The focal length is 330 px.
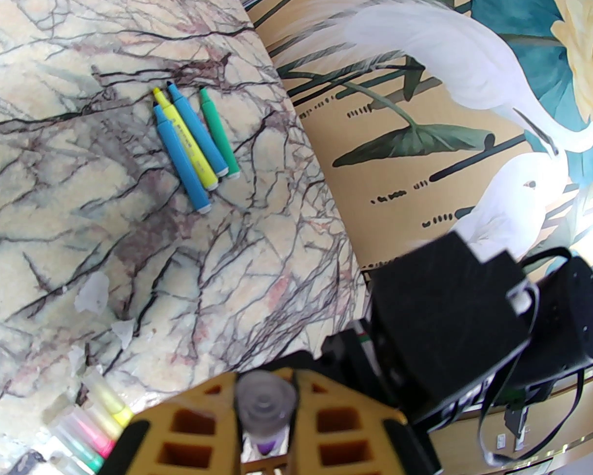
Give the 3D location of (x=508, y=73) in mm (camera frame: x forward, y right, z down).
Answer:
(475, 443, -319)

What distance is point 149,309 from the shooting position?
0.234 metres

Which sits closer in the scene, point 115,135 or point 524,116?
point 115,135

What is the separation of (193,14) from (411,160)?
1.612 feet

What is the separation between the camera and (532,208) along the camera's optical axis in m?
0.567

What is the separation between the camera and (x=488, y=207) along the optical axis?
606 millimetres

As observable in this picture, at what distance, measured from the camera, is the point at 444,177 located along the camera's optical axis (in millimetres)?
618

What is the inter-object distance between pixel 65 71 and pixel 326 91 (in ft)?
1.735

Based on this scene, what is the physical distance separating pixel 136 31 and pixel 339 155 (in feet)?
1.588

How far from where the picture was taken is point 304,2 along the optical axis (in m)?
0.550

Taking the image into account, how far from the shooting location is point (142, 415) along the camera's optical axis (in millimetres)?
60

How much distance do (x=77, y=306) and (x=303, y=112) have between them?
0.596 meters

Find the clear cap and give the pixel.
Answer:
(265,410)

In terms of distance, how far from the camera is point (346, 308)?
57.9 centimetres

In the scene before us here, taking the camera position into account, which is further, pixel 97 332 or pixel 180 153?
pixel 180 153

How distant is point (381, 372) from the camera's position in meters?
0.129

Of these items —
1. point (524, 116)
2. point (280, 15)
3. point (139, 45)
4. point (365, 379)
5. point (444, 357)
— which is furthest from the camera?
point (280, 15)

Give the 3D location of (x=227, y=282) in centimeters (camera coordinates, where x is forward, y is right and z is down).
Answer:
(32.4, -7.0, 4.6)
